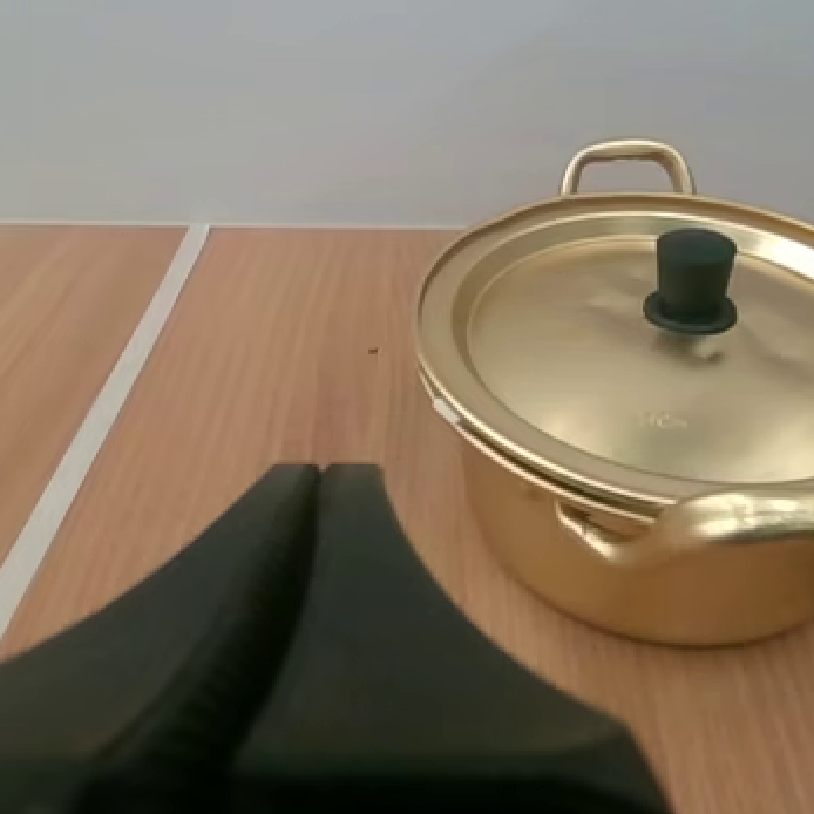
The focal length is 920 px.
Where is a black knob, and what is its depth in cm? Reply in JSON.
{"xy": [690, 301], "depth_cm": 26.9}
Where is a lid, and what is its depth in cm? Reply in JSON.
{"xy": [658, 348], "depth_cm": 26.6}
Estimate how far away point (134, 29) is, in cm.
45.1
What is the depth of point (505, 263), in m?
0.321
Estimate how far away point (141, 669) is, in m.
0.066
